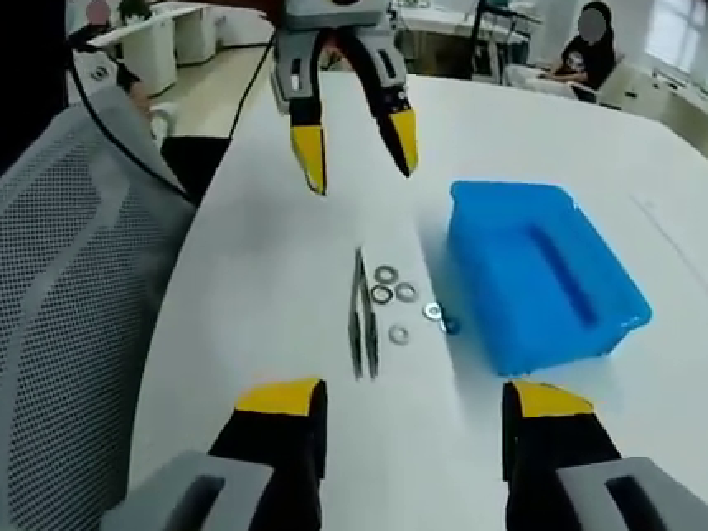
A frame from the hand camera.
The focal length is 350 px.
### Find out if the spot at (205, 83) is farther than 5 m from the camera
Nope.

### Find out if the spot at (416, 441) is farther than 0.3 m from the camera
Nope.

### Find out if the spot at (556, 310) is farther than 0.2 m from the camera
Yep.

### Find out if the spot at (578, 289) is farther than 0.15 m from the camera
Yep.

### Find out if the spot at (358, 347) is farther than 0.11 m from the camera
Yep.

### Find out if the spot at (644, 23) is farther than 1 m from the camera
Yep.

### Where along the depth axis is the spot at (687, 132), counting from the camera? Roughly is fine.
Around 1.73 m.

